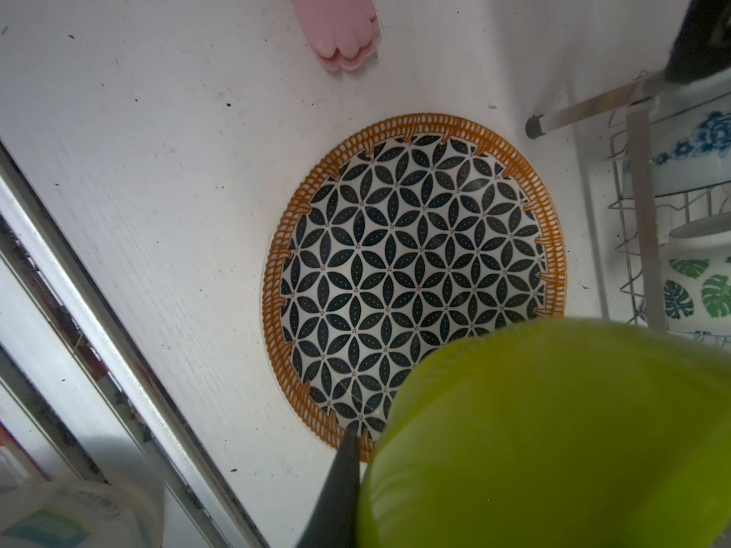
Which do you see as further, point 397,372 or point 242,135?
point 397,372

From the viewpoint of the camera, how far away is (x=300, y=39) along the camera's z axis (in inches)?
7.36

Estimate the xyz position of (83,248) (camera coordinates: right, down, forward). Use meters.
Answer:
(-0.147, -0.013, 0.169)

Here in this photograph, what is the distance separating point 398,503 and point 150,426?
18.9 centimetres

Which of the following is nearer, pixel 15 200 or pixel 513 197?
pixel 15 200

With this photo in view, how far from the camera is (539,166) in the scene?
26.2cm

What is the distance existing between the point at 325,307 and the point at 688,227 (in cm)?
28.4

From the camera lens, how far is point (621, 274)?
1.051 ft

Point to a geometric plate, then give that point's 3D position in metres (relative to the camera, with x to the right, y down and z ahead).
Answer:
(410, 266), at (0.032, -0.005, 0.212)

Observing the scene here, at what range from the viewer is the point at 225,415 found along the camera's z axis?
0.204 m

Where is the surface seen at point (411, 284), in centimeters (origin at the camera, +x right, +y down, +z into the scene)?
(3.3, 0.7, 21.4)

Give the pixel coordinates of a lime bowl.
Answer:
[584,435]

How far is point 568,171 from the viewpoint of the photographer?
275 mm

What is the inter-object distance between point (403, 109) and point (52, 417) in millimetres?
272

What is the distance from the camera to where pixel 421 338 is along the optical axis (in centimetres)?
22.0

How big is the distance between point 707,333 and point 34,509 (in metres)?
0.397

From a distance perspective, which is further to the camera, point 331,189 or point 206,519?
point 206,519

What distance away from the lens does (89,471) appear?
7.40 inches

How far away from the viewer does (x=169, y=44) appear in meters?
0.168
